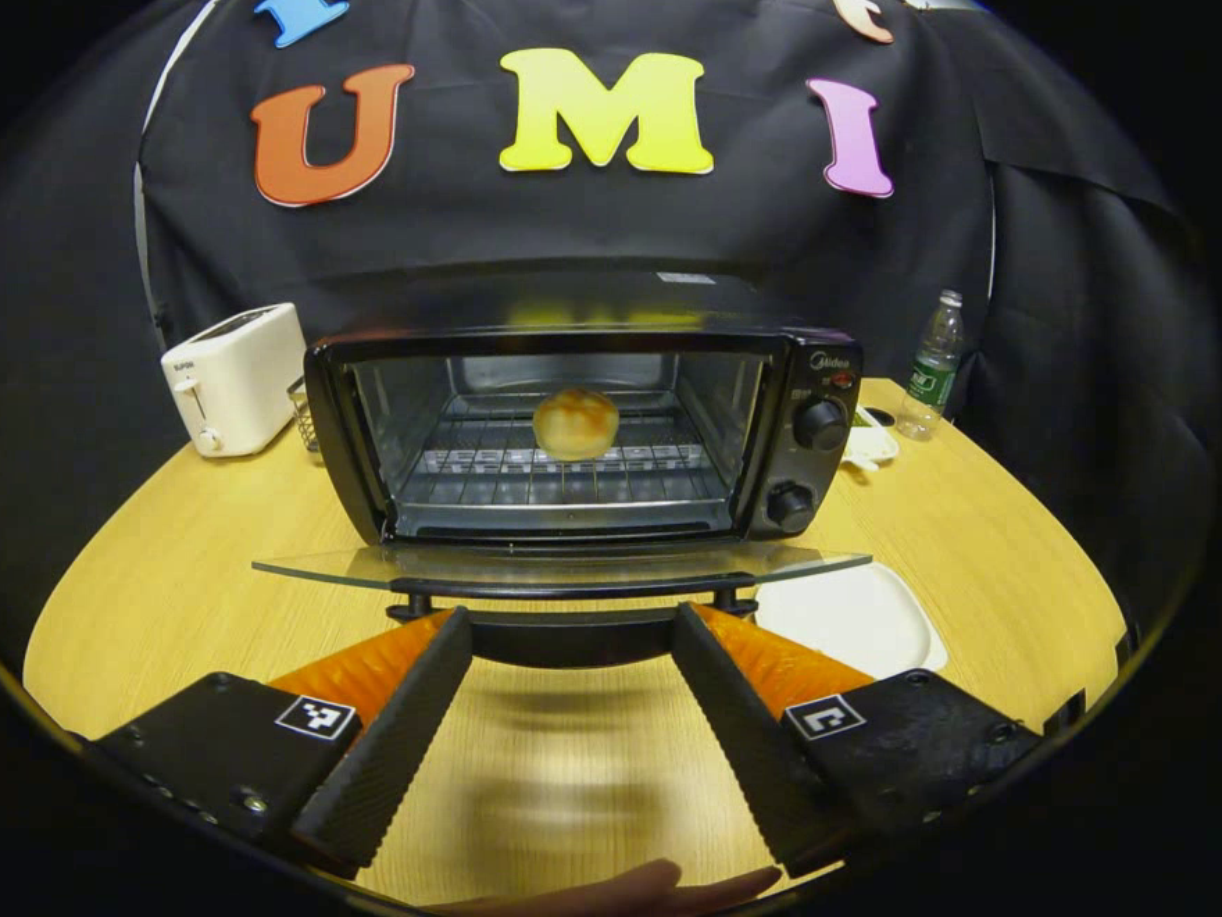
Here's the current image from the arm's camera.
**Question:** Fingers open to 0.04 meters. Is the round bread bun too wide for them? (yes/no)
**Answer:** yes

**Question:** Moving the white toaster toward the round bread bun: is that a move to the left or to the right in this view?
**Answer:** right

**Question:** Judging by the image, which way, down or up, should the white toaster go to reach the white plate at (846, 613)?
**Answer:** down

**Question:** In this image, would the white toaster be right or left of the white plate at (846, 613)?
**Answer:** left

